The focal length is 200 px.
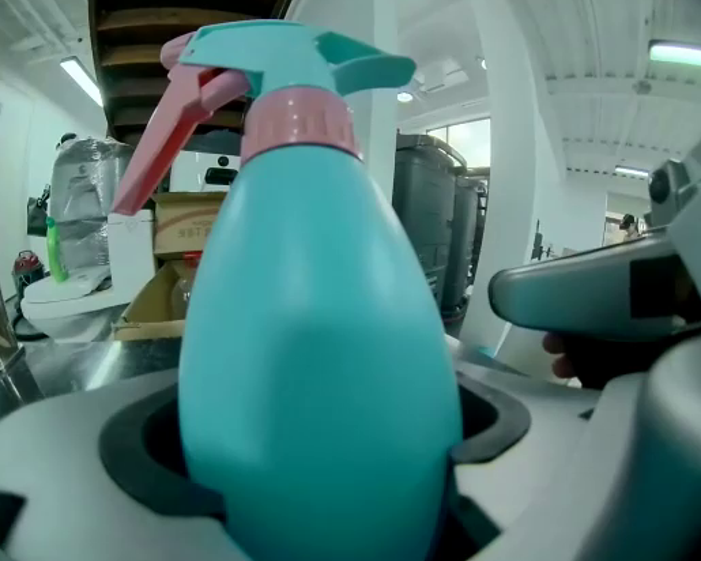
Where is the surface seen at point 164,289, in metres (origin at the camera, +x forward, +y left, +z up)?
(0.539, 0.627, -0.042)

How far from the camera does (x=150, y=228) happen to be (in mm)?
520

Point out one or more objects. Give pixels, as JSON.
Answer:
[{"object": "spray bottle", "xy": [320, 381]}]

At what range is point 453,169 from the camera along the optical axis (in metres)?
0.89

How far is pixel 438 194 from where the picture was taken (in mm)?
846

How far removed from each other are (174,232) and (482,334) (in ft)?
5.16

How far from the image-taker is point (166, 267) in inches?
23.56

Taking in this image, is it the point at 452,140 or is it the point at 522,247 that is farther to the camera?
the point at 452,140

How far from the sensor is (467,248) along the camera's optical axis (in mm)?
1346

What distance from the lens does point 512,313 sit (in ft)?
0.27

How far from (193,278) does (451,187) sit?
3.849 ft

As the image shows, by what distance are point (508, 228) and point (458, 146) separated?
21.940 ft

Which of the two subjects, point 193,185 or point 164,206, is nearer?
point 164,206

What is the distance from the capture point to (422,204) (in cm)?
79.4

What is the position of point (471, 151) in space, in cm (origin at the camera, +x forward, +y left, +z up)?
(523.0, -384.6, 389.7)

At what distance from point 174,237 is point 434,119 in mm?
7941

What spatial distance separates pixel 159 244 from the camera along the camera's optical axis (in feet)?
1.83

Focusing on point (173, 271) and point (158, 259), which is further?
point (173, 271)
